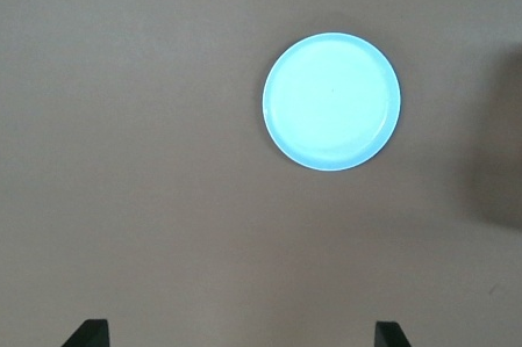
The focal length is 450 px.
(1) Does the light blue plate stretch wider than 9cm?
(a) Yes
(b) No
Solution: a
(2) Estimate how far from the lens the light blue plate is.
(a) 122.4cm
(b) 61.6cm
Solution: b
